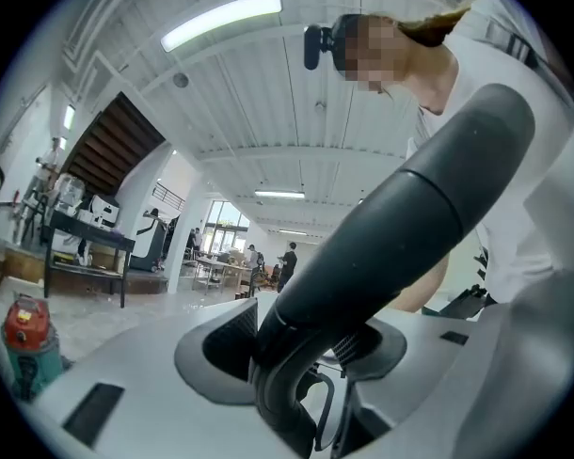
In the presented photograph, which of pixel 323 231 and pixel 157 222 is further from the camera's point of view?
pixel 323 231

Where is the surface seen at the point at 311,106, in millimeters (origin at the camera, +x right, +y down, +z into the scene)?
(317, -1591, 1481)

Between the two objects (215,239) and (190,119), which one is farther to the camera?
(215,239)

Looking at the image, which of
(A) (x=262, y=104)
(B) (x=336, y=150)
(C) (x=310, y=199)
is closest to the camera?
(A) (x=262, y=104)

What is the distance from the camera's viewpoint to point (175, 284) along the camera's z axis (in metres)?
2.276

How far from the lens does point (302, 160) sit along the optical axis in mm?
2488

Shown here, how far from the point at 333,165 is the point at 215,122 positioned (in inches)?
82.73

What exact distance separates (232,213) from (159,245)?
2.655 metres

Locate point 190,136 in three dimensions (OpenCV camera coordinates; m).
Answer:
(-1.829, -1.752, 2.105)

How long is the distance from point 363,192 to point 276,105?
2.566 m

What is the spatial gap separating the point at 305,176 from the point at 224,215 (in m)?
3.189

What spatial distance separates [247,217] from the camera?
430.2 centimetres

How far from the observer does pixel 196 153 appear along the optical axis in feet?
7.943

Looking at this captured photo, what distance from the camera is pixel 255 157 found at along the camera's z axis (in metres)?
2.330

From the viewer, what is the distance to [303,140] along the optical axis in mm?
2063

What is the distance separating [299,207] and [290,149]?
1.947m

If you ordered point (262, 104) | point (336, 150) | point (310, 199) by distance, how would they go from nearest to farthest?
point (262, 104) < point (336, 150) < point (310, 199)

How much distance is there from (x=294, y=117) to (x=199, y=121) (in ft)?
5.252

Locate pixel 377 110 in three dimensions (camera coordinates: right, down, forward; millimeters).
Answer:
(1140, -1509, 1287)

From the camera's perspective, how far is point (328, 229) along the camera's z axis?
14.103ft

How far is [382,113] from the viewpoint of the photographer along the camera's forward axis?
1.300 metres

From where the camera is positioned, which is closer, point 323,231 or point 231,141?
point 231,141

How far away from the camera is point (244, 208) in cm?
425.8
